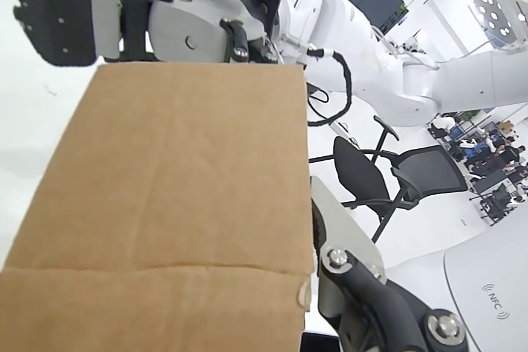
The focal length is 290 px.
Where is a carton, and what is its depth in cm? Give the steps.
Position in the image: (170, 219)
Endpoints: (4, 264), (308, 273)
Size in pixels = sqrt((308 - 4)^2 + (273 - 264)^2) = 304 px
Real size ≈ 6.8 cm
Depth = focal length * real size / size in pixels = 290 * 6.8 / 304 = 6.5 cm
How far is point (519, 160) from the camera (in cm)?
510.6
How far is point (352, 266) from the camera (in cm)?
8.2
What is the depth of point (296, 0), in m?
0.282
